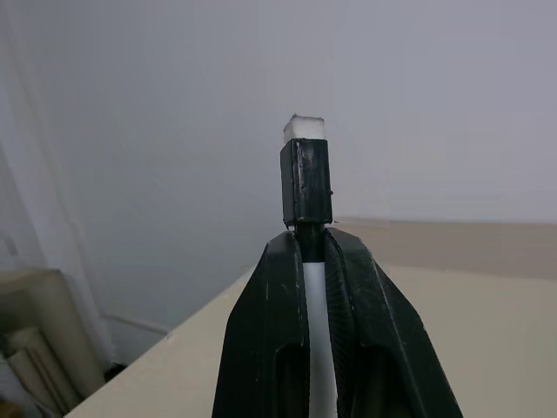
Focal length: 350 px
[request] How far off is the white marker at (306, 186) from whoever took this picture?
A: 5 centimetres B: 10 centimetres
[reply] B: 10 centimetres
[request] the surface at (278, 269) further from lens than the surface at (320, 162)
A: No B: Yes
[reply] A: No
[request] Guess how far the surface at (283, 174) is from the lens.
A: 10 centimetres B: 5 centimetres
[reply] A: 10 centimetres
